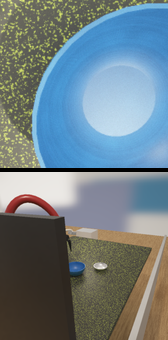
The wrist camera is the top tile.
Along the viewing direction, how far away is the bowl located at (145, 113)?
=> roughly 29.7 centimetres
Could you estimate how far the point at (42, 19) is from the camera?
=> roughly 26.6 centimetres
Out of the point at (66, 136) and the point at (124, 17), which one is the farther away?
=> the point at (66, 136)
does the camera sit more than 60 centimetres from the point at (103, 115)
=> no
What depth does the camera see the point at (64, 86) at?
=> roughly 26.7 centimetres
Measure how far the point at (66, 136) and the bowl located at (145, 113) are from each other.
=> roughly 7.2 centimetres
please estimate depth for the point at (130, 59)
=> roughly 28.3 centimetres
